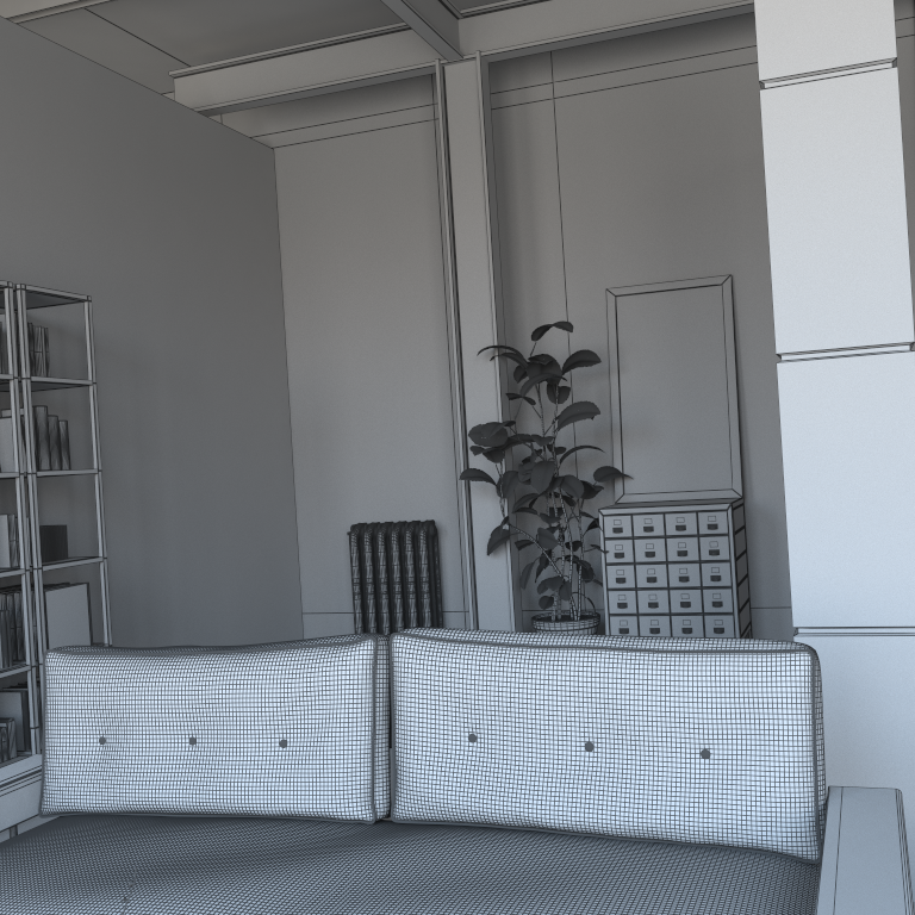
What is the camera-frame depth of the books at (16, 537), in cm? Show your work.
Opposite edges: (15, 515), (16, 567)
True size parallel to the image plane ≈ 23.8 cm
Size in pixels = √((16 − 15)² + (567 − 515)²) = 52 px
Focal length ≈ 1060 px
Distance from the camera = focal length × true size / size in pixels = 1060 × 23.8 / 52 = 485.2 cm
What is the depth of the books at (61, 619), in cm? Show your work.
Opposite edges: (63, 582), (63, 646)
True size parallel to the image plane ≈ 29.6 cm
Size in pixels = 646 − 582 = 64 px
Distance from the camera = focal length × true size / size in pixels = 1060 × 29.6 / 64 = 490.2 cm
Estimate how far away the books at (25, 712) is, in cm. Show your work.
Opposite edges: (13, 686), (30, 749)
True size parallel to the image plane ≈ 30.2 cm
Size in pixels = √((30 − 13)² + (749 − 686)²) = 65 px
Distance from the camera = focal length × true size / size in pixels = 1060 × 30.2 / 65 = 492.5 cm
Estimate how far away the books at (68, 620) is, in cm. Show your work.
Opposite edges: (67, 583), (67, 645)
True size parallel to the image plane ≈ 28.9 cm
Size in pixels = 645 − 583 = 62 px
Distance from the camera = focal length × true size / size in pixels = 1060 × 28.9 / 62 = 494.1 cm
